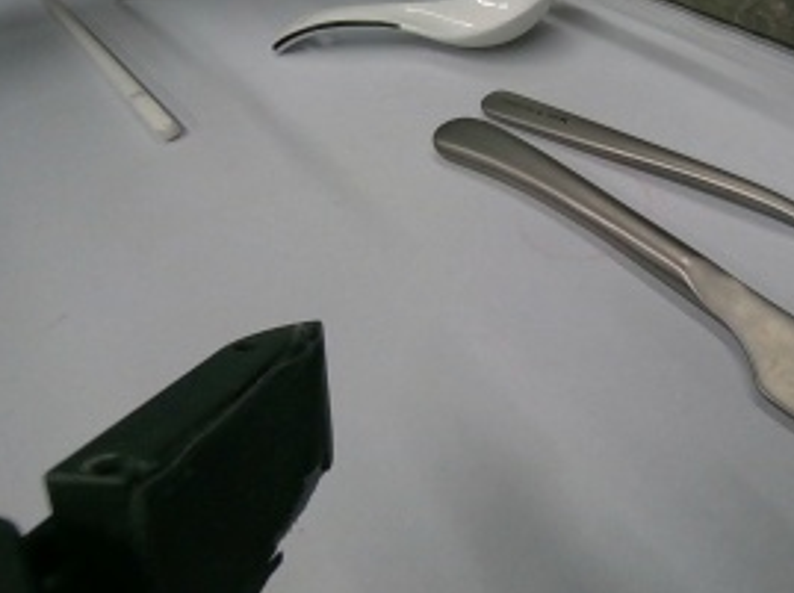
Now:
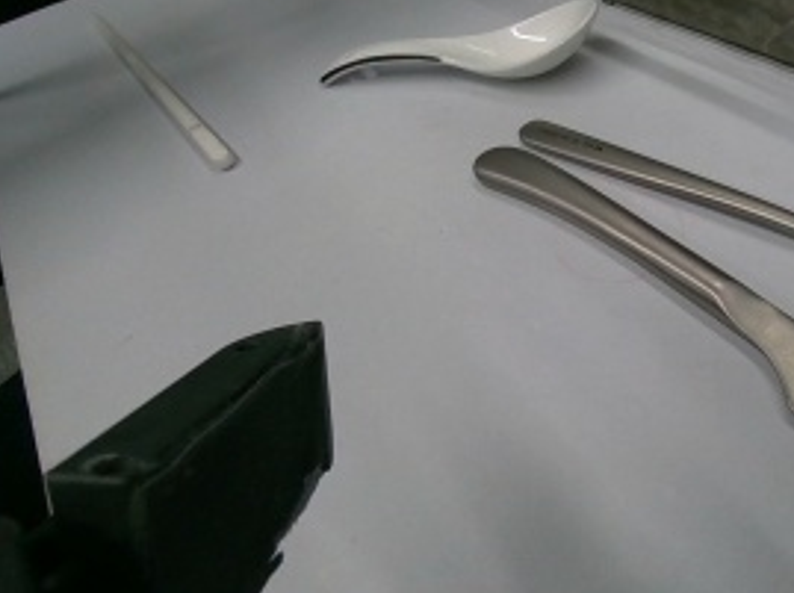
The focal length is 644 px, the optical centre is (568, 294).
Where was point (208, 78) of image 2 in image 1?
[152, 43]
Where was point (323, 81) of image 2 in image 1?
[275, 47]
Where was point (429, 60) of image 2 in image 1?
[388, 27]
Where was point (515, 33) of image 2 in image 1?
[478, 0]
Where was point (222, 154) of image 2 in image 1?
[166, 124]
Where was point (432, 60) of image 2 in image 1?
[391, 27]
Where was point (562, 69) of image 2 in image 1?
[527, 38]
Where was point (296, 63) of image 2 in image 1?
[248, 27]
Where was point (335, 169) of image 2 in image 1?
[287, 140]
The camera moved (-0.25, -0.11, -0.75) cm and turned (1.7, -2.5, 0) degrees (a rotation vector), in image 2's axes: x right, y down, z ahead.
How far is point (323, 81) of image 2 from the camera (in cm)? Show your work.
In image 1: (275, 47)
Lens distortion: small
Without the rotation = (275, 47) rotated by (-1.7, 2.5, 0) degrees = (311, 73)
Parallax in x = 311 - 323 = -12 px
Pixels from centre = 311 - 568 = -257 px
Depth = (focal length × move right - pixels from centre × move ahead) / parallax = (644 × (-0.25) - (-257) × (-0.75)) / (-12) = (-161 - 192.75) / (-12) = -353.75 / (-12) = 29.5 cm
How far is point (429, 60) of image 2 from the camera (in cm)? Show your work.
In image 1: (388, 27)
Lens distortion: small
Without the rotation = (388, 27) rotated by (-1.7, 2.5, 0) degrees = (420, 52)
Parallax in x = 420 - 429 = -9 px, too small to triangulate
Depth ≈ 27.7 cm
